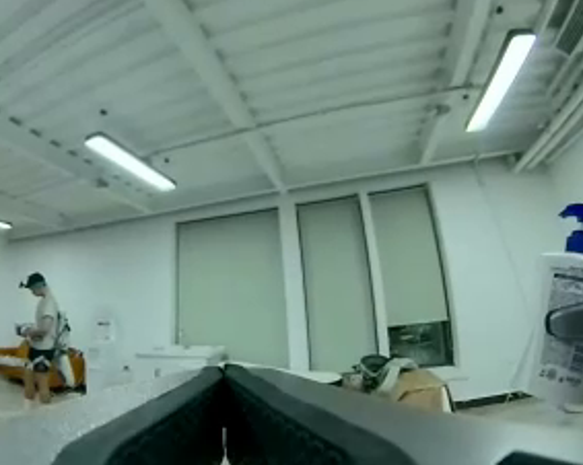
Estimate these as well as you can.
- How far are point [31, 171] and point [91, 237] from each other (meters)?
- My estimate is 1.68 m.
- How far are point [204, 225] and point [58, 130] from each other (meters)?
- My estimate is 2.27 m.
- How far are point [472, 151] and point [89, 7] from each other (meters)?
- My estimate is 3.91 m.
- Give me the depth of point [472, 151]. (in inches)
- I'd say 137 in.
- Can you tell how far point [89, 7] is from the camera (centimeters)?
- Point [89, 7] sits about 124 cm away.
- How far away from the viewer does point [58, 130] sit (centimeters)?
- About 221 cm from the camera.
